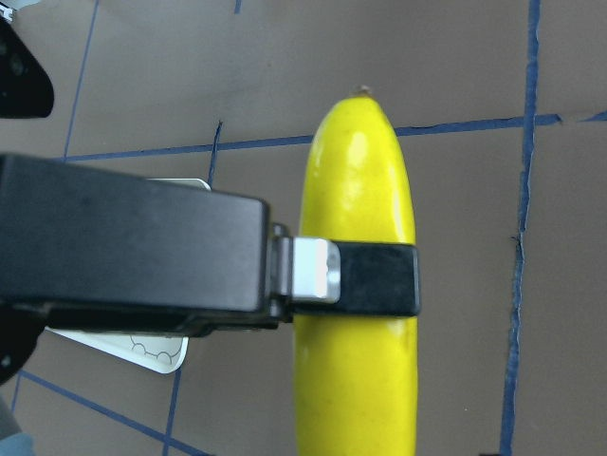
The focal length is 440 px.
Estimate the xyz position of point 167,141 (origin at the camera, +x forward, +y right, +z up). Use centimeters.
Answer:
(68.2, -21.3, 13.3)

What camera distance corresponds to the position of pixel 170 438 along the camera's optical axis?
571 mm

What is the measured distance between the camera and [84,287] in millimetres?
89

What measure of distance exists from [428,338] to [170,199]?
14.58 inches

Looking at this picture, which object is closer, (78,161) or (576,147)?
(576,147)

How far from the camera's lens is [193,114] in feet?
2.163

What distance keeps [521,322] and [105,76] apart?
0.792 m

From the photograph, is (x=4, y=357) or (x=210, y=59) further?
(x=210, y=59)

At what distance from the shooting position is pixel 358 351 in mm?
131

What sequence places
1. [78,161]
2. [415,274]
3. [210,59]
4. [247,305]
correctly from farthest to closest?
[78,161], [210,59], [415,274], [247,305]

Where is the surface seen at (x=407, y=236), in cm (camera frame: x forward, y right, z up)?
(14.1, 3.3, -0.3)

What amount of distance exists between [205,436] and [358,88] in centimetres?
46.0

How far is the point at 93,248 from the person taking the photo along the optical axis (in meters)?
0.091

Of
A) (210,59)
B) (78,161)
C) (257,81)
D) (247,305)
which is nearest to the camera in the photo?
(247,305)

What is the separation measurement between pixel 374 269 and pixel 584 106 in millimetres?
358

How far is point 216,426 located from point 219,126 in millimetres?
396

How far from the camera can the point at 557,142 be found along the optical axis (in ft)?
1.274

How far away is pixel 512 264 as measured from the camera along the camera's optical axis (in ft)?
1.283

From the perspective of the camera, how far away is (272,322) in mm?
128

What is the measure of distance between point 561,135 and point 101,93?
75.6 centimetres

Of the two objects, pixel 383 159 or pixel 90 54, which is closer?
pixel 383 159

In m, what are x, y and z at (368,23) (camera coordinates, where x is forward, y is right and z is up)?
(0.519, 0.076, 0.240)

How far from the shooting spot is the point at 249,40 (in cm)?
62.3
